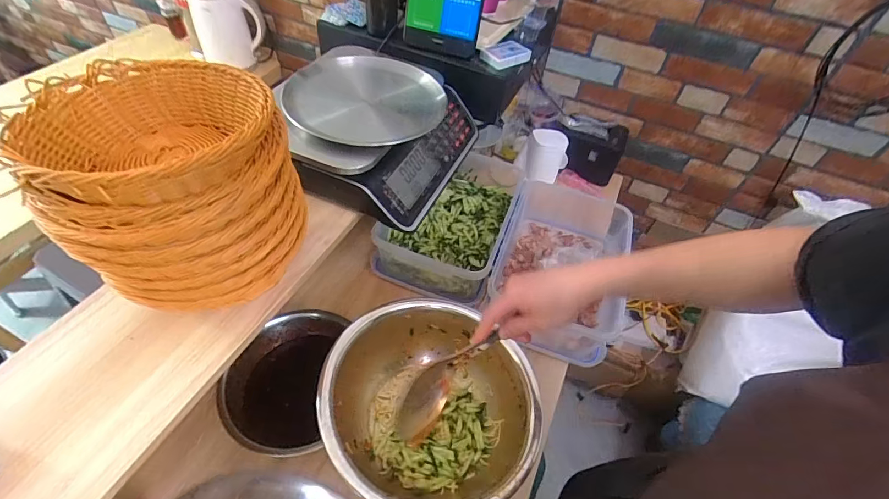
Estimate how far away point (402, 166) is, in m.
0.629
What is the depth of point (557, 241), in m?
0.801
